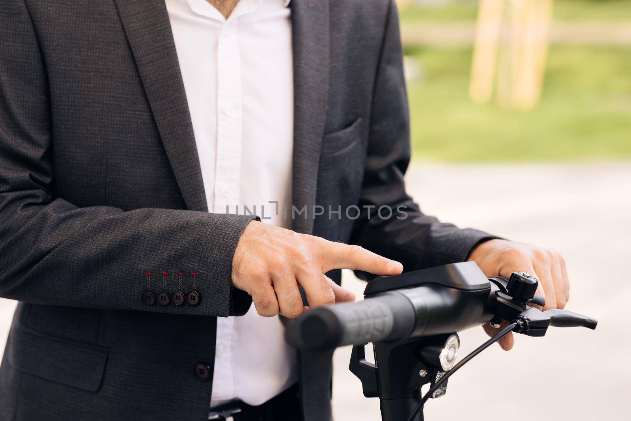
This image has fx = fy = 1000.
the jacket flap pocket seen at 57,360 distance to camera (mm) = 1210
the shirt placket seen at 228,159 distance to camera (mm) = 1242
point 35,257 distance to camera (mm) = 1099
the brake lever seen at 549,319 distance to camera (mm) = 999
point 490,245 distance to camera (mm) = 1220
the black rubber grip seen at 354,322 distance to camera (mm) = 812
